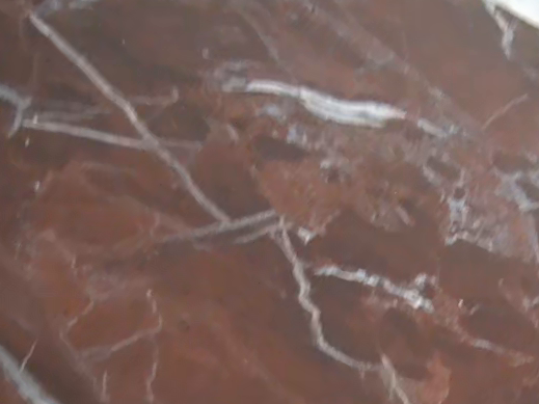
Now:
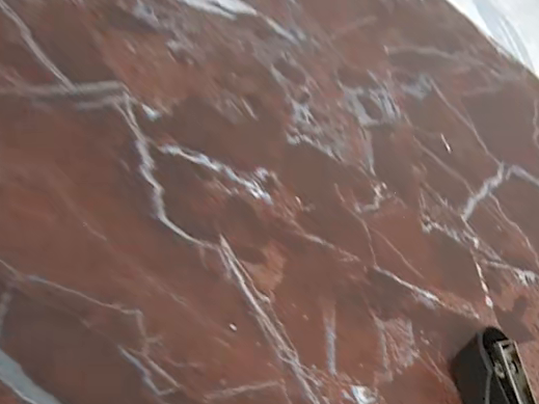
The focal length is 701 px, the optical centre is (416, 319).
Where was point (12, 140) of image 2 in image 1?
[175, 286]
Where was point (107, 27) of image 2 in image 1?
[261, 158]
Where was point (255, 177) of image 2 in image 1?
[414, 285]
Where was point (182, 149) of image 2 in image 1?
[338, 267]
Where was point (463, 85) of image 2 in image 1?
out of view
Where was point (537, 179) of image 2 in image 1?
out of view
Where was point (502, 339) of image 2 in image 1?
out of view
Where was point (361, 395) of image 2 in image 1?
out of view
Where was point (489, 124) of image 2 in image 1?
out of view
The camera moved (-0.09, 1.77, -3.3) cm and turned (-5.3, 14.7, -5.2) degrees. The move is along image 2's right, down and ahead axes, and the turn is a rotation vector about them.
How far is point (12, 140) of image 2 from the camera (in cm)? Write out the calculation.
Match in image 1: (175, 286)
Lens distortion: small, but non-square pixels can throw off triangulation
Estimated depth: about 27.5 cm
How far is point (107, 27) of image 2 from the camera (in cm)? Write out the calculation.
Match in image 1: (261, 158)
Lens distortion: small, but non-square pixels can throw off triangulation
Estimated depth: about 33.0 cm
